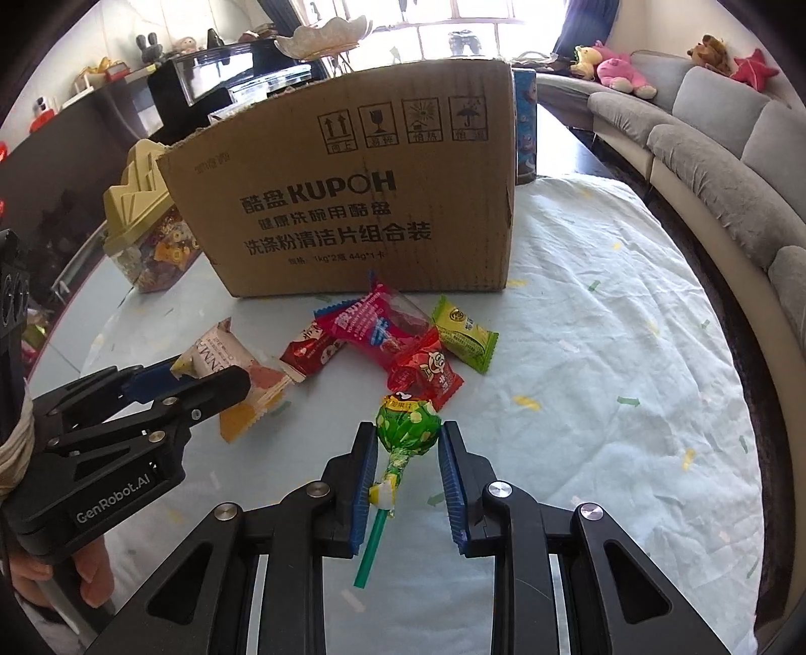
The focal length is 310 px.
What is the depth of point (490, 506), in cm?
7.1
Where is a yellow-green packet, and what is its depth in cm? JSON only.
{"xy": [463, 335], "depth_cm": 16.8}
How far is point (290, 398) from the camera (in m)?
0.181
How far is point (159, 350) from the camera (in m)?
0.235
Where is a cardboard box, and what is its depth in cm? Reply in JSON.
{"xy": [387, 171], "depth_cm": 14.1}
